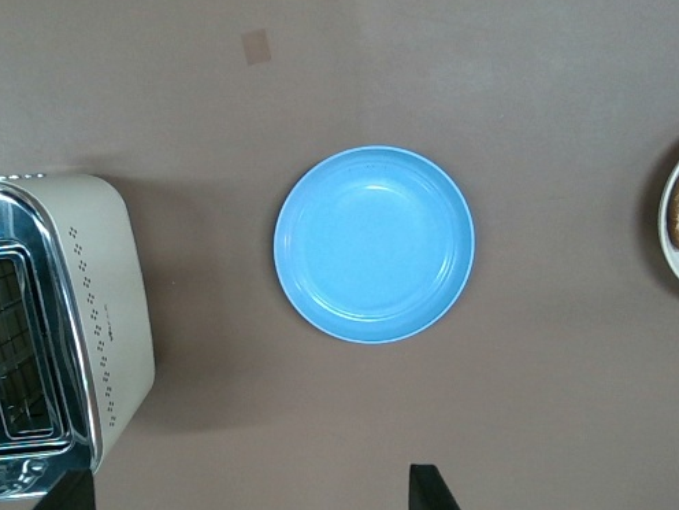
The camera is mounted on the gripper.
Input: Estimate how far the toaster sits to the left or right of the gripper tips. Measure in m.
Output: left 0.171
Input: Estimate how far the plate at x=374, y=241 sits to the left or right of the gripper tips. Measure in m.
Output: right 0.096
Input: quick one: wrist camera frame, up or down for the fingers to point at the toaster
Output: up
Input: Based on the wrist camera, what up or down move of the end effector aligns it with the plate at x=374, y=241? Measure in m.
Output: up 0.064
Input: How far must I push the gripper forward so the fingertips line up with the toaster? Measure in m. Digits only.
Output: 0.215
Input: If the hand keeps moving straight where it points, how far until the fingertips are level with the plate at x=374, y=241? Measure in m. Digits only.
Output: 0.384
